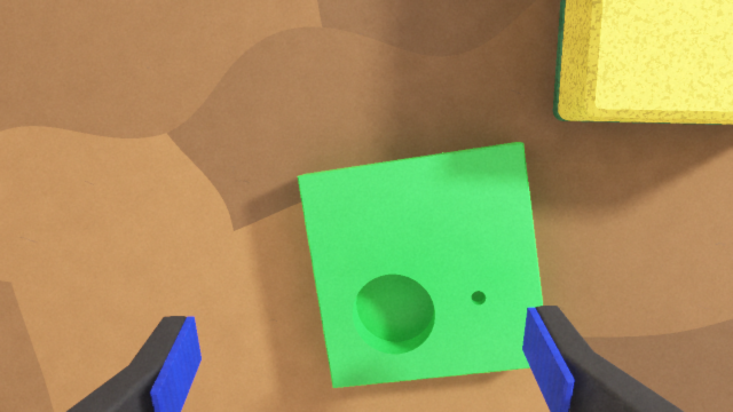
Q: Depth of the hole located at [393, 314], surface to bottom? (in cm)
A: 1.1
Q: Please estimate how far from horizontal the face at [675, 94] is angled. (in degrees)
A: 0
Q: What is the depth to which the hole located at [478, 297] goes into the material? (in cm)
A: 0.4
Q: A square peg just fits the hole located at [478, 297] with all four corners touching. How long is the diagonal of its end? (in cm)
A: 0.5
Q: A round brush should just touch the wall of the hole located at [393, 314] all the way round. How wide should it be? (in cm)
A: 2.7
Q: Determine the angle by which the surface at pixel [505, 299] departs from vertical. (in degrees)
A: 90
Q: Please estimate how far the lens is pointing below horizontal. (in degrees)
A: 81
